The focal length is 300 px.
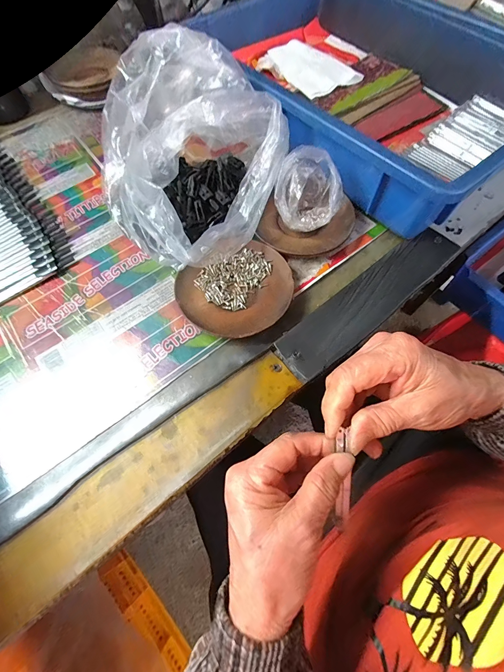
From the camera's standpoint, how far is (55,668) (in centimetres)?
37.9

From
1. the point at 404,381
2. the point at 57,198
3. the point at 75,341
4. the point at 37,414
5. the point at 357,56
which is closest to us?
the point at 404,381

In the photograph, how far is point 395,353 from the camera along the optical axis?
187 millimetres

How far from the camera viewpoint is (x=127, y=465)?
248 millimetres

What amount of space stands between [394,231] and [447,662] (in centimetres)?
34.0

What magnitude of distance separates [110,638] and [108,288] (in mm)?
544

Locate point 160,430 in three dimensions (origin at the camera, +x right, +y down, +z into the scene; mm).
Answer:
(-80, 82, 258)

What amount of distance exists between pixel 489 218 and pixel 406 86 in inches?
9.55

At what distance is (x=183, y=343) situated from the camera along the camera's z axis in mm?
291

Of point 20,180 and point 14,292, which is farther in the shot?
point 20,180

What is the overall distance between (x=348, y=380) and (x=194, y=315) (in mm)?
159

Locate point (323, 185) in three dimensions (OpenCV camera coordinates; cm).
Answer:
(8.1, -17.1, 33.8)

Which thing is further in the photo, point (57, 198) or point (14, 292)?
point (57, 198)

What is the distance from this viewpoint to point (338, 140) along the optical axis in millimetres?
298

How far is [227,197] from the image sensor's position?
346 mm

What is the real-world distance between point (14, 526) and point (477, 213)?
552mm

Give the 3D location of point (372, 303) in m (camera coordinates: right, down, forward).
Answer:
(0.122, -0.033, 0.300)

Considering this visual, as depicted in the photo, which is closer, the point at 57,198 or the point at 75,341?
the point at 75,341

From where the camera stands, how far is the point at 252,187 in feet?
1.100

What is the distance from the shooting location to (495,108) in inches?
15.74

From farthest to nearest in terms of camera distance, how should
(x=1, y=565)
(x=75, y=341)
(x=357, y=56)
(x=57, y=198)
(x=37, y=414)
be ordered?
(x=357, y=56)
(x=57, y=198)
(x=75, y=341)
(x=37, y=414)
(x=1, y=565)

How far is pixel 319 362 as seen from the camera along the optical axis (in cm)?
27.2

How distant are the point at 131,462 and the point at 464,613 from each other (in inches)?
9.63
